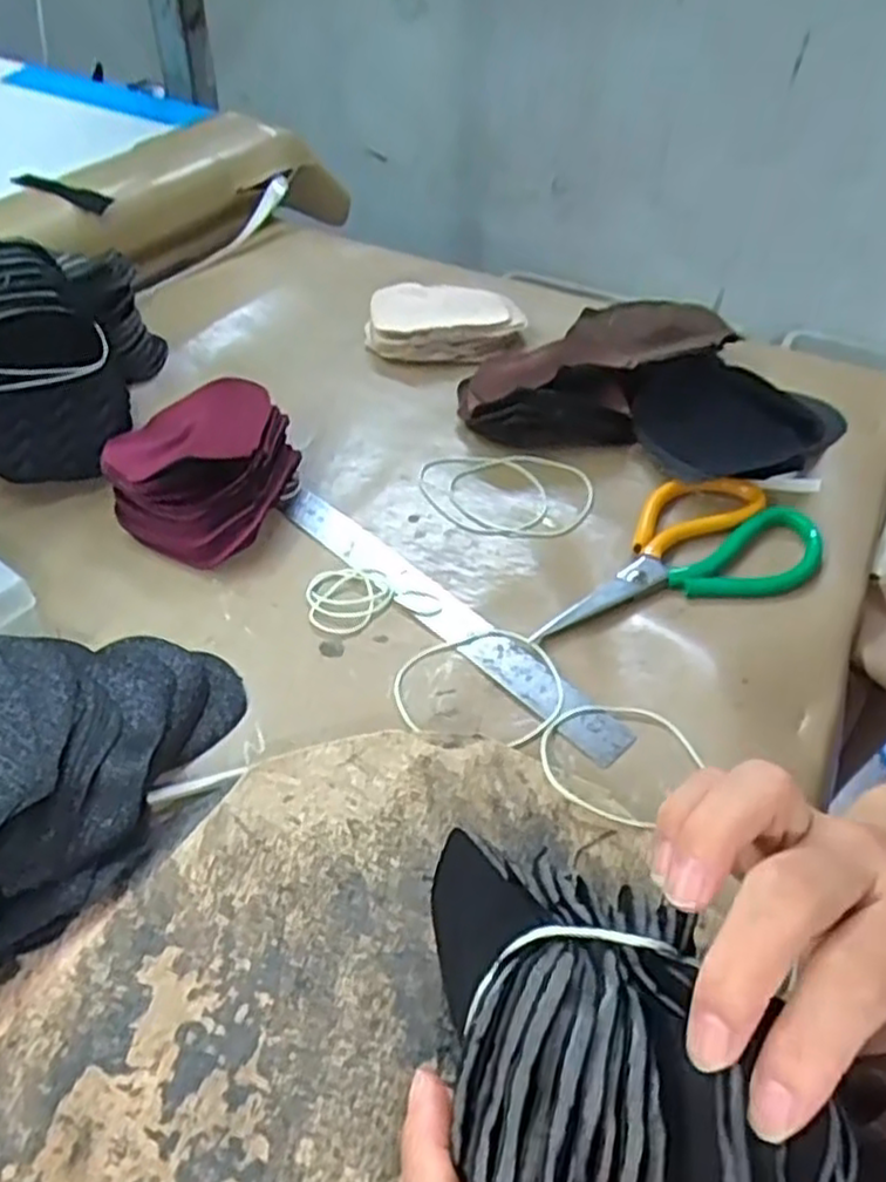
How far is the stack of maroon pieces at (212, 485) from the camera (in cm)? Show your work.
Opposite edges: (116, 518), (288, 417)
Physical span ≈ 12.0 cm
Span in pixels = √((288 - 116)² + (518 - 417)²) = 199 px
Focal length ≈ 840 px
Depth = focal length · physical span / span in pixels = 840 · 12.0 / 199 = 50.7 cm
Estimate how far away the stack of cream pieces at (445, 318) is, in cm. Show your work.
Opposite edges: (367, 321), (527, 326)
Physical span ≈ 12.5 cm
Span in pixels = √((527 - 367)² + (326 - 321)²) = 160 px
Depth = focal length · physical span / span in pixels = 840 · 12.5 / 160 = 65.6 cm
